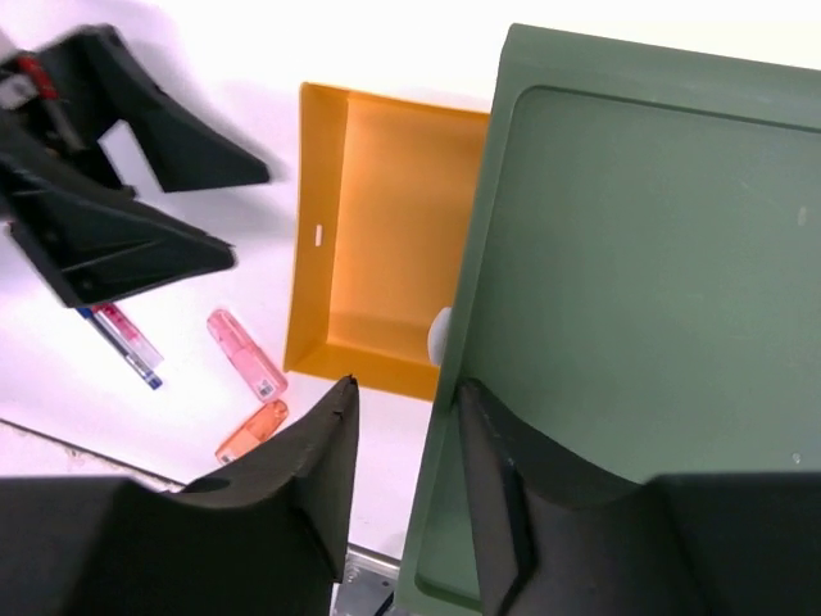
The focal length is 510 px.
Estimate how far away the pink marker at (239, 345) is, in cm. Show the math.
Real size ≈ 8.6 cm
Endpoints: (214, 311), (278, 396)
Size in pixels = √((278 - 214)² + (396 - 311)²) = 106 px
Distance from the camera = focal length × real size / size in pixels = 510 × 8.6 / 106 = 41.4 cm
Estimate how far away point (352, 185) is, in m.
0.357
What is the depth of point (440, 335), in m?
0.172
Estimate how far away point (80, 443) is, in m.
0.483
